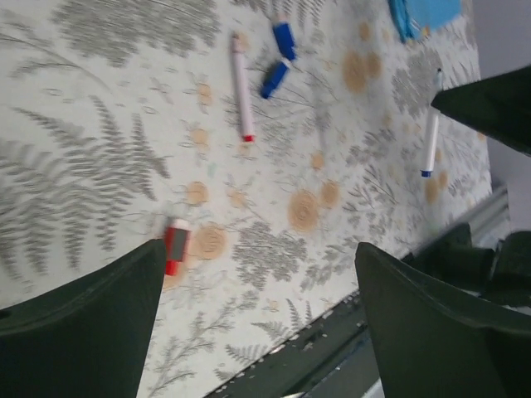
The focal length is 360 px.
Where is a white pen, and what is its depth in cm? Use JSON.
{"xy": [240, 62], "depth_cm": 28.9}
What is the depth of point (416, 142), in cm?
48.2
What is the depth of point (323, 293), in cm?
36.4
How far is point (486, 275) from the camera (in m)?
0.446
